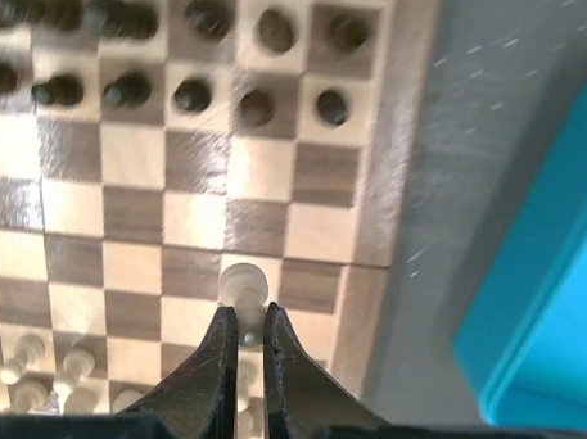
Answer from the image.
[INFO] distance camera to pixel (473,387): 26.2 centimetres
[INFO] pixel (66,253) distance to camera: 25.4 centimetres
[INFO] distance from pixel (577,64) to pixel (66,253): 26.9 centimetres
